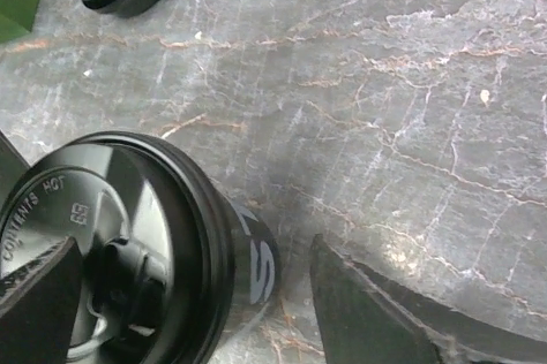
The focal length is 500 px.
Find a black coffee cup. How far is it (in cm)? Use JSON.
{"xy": [177, 247], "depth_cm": 13.5}
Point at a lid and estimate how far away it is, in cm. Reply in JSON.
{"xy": [96, 197], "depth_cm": 15.0}
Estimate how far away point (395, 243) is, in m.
0.199
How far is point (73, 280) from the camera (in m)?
0.137
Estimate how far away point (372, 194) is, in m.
0.210
